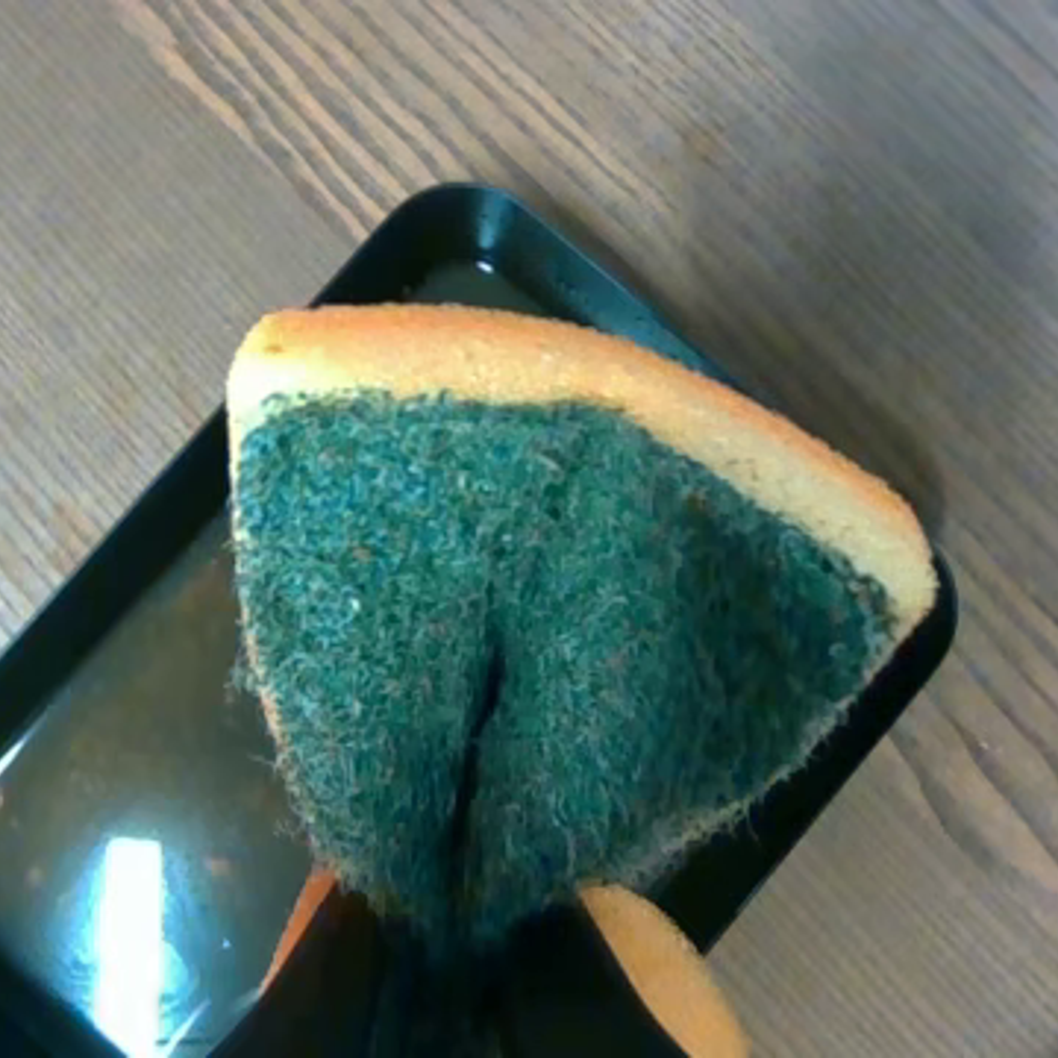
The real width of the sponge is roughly 5.1 cm.
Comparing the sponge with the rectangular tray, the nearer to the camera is the sponge.
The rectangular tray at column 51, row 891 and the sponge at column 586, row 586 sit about 26.5 cm from each other.
